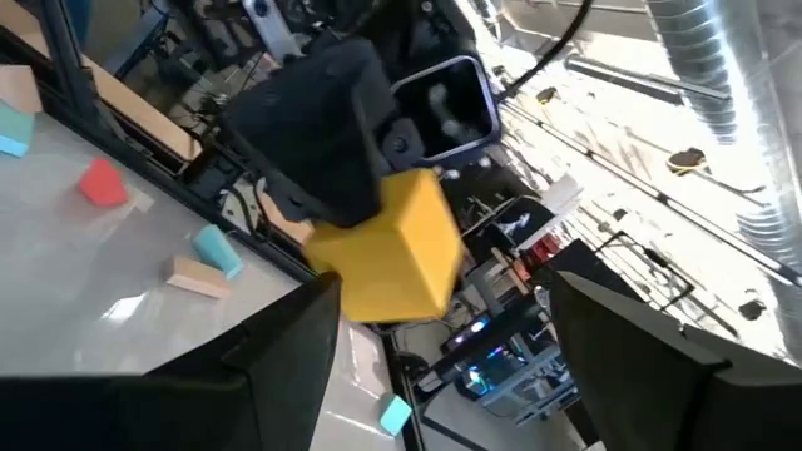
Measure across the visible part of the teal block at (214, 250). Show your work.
True size: about 6.3 cm
Edge pixels: (201, 231), (233, 276)
Apparent size = sqrt((233 - 201)^2 + (276 - 231)^2) = 55 px
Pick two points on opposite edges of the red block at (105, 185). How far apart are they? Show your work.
True size: about 3.8 cm
Edge pixels: (90, 200), (118, 173)
Apparent size = sqrt((118 - 90)^2 + (200 - 173)^2) = 39 px
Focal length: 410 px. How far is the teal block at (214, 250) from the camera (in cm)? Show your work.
Depth = focal length * true size / apparent size = 410 * 6.3 / 55 = 47.0 cm
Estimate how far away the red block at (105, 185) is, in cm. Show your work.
Depth = focal length * true size / apparent size = 410 * 3.8 / 39 = 39.9 cm
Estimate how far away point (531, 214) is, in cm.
382.0
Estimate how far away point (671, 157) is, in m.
3.542
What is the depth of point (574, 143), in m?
4.289
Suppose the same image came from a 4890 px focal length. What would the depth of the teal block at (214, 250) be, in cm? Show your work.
Depth = focal length * true size / apparent size = 4890 * 6.3 / 55 = 560.1 cm
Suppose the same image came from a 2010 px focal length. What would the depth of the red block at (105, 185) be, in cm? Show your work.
Depth = focal length * true size / apparent size = 2010 * 3.8 / 39 = 195.8 cm
